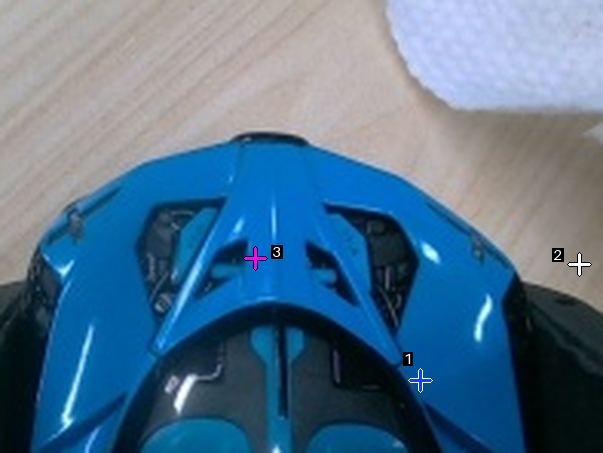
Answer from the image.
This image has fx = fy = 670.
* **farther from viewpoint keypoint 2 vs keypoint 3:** keypoint 2
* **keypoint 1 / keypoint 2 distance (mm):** 62
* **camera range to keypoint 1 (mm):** 75
